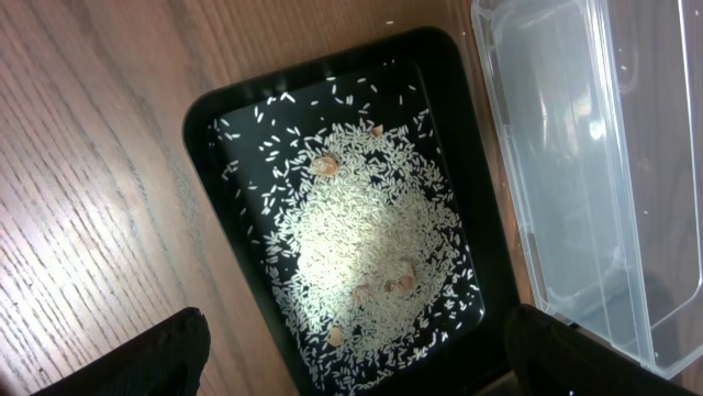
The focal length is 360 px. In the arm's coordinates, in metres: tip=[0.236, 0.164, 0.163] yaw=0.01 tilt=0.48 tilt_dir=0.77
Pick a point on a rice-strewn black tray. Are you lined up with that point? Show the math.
Rice-strewn black tray: pixel (409, 65)
Going straight down, the gripper lands at: (268, 214)
Gap right in the image ≈ 0.109 m
Gap up in the image ≈ 0.112 m
Image right, in the arm's axes = (cos(yaw), sin(yaw)) = (cos(0.01), sin(0.01)) = (1.000, 0.010)
Image up, in the arm's axes = (-sin(yaw), cos(yaw)) = (-0.010, 1.000)
Move = gap right × image right + gap up × image up = 0.109 × (1.000, 0.010) + 0.112 × (-0.010, 1.000) = (0.108, 0.113) m
Target = tip + move = (0.236, 0.164) + (0.108, 0.113) = (0.344, 0.277) m
Distance to move = √(0.108² + 0.113²) = 0.156 m
Lined up (within 0.02 m)? 0.156 ≥ 0.02, so no
